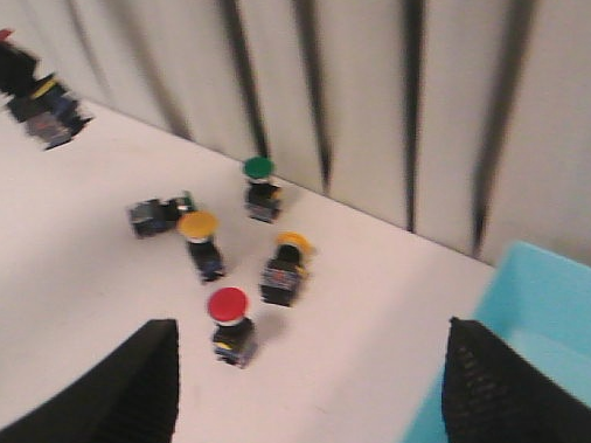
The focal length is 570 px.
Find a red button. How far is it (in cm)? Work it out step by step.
Position in the image: (228, 303)
Edge pixels: (208, 305), (247, 305)
Size in the image = 247 − 208 = 39 px
Real size ≈ 3.5 cm
Depth = focal length × real size ÷ size in the image = 570 × 3.5 ÷ 39 = 51.2 cm
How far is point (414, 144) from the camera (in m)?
0.610
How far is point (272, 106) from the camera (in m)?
0.674
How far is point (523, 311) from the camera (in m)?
0.561
